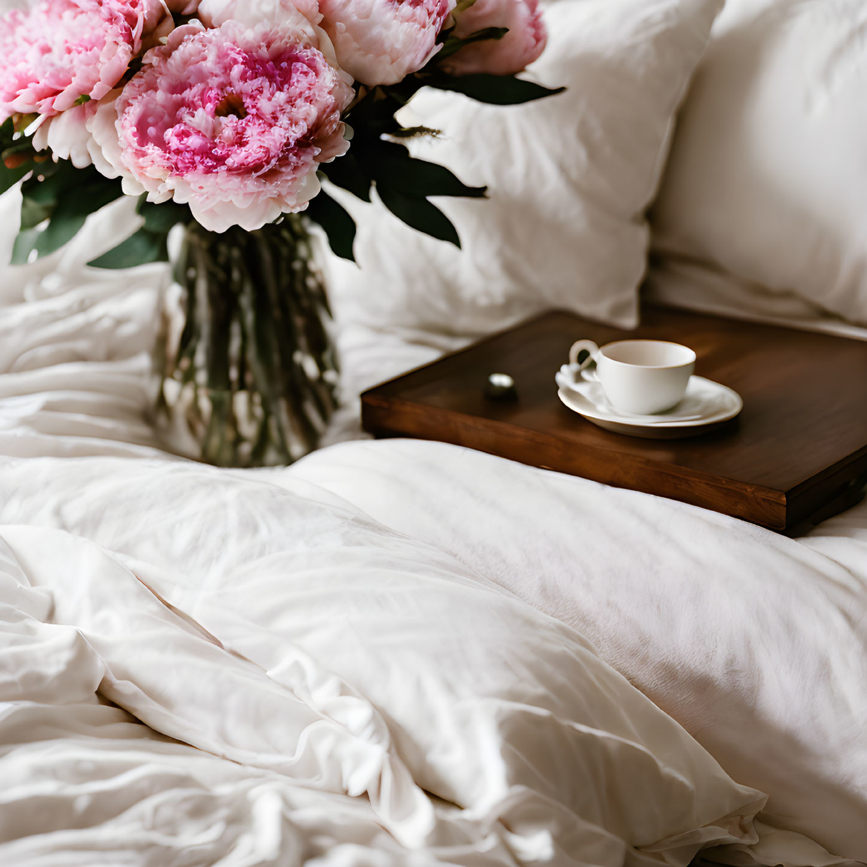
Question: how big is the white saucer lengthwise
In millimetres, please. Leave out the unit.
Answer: 139

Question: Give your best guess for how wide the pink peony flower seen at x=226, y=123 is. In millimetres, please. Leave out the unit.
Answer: 175

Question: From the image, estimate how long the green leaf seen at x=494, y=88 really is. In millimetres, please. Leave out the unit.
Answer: 108

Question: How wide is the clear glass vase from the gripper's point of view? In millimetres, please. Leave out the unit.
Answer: 135

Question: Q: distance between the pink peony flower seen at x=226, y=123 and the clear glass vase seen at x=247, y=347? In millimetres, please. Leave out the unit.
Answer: 230

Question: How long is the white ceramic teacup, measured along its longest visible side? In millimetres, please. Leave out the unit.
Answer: 92

